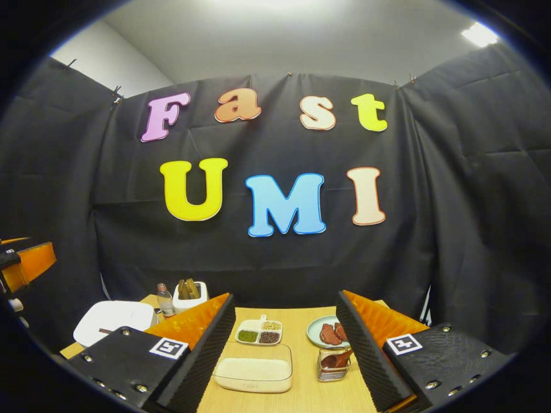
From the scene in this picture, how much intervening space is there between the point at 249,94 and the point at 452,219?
1.214 m

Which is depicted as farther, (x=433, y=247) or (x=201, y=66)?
(x=201, y=66)

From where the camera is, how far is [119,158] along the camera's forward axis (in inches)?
32.42

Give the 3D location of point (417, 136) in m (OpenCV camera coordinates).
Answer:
(0.771, -0.447, 0.853)

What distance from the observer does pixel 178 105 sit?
2.907ft

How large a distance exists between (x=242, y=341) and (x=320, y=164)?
86.2cm

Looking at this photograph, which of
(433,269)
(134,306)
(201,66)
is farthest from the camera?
(201,66)

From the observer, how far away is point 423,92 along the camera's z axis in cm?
75.4

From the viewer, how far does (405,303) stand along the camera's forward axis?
2.510 feet

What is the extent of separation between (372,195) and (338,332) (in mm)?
679

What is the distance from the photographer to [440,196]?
724mm

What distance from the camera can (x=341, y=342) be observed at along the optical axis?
18.81 inches

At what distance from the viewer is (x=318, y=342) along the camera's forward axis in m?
0.492

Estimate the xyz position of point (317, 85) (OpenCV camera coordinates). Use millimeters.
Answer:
(227, -773, 933)

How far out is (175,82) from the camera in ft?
6.266

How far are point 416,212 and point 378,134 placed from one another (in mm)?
492

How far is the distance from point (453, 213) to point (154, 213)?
1.381 meters

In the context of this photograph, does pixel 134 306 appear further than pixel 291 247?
No

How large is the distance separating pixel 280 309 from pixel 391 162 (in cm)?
93.7

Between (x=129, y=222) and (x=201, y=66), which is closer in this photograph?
(x=129, y=222)

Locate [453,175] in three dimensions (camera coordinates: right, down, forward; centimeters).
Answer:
(82.5, -17.3, 66.4)

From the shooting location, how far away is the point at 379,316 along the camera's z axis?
0.090 meters

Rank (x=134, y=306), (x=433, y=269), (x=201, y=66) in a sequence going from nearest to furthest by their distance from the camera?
1. (x=134, y=306)
2. (x=433, y=269)
3. (x=201, y=66)
